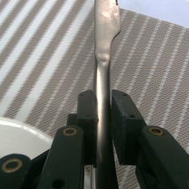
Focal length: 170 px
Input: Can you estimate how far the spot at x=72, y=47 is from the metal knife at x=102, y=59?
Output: About 2.9 inches
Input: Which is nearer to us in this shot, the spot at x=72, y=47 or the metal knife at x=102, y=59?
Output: The metal knife at x=102, y=59
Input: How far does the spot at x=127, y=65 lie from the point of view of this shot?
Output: About 6.7 inches
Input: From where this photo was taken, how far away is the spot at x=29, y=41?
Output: About 7.3 inches
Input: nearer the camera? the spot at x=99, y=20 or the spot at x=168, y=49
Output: The spot at x=99, y=20
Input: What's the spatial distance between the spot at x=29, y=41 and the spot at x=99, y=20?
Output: About 3.6 inches
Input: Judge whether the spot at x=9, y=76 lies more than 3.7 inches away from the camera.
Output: Yes
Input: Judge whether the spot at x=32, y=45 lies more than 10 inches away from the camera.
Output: No
